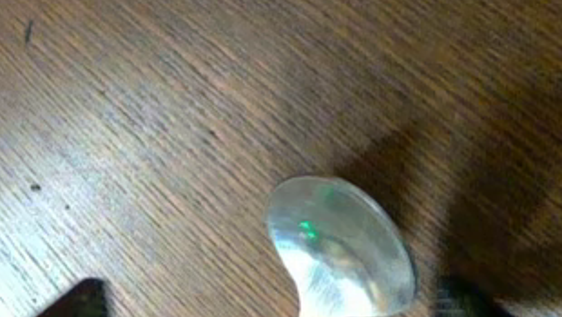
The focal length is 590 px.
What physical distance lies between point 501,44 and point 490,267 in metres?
0.037

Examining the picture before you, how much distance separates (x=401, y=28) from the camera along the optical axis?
0.304ft

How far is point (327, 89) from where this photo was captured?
102mm

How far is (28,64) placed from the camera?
133 mm

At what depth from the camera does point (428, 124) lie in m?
0.096

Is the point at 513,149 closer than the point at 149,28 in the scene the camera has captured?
Yes

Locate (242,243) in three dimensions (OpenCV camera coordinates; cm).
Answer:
(-0.8, 1.7, 12.0)

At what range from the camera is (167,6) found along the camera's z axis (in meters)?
0.111

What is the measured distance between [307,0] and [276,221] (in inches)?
1.65

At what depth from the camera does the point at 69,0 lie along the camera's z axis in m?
0.122

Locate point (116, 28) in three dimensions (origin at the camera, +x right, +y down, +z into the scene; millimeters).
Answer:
(-34, -27, 118)

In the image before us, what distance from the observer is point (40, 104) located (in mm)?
134

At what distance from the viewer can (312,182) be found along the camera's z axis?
10.7cm

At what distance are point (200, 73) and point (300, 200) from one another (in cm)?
3.1

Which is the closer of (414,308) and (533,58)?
(533,58)

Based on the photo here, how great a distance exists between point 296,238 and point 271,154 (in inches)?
0.63

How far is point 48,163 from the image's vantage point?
0.457 ft

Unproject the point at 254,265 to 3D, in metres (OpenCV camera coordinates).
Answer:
(-0.005, 0.021, 0.120)

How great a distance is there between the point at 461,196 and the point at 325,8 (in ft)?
0.125

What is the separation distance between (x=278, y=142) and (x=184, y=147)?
2.2 cm
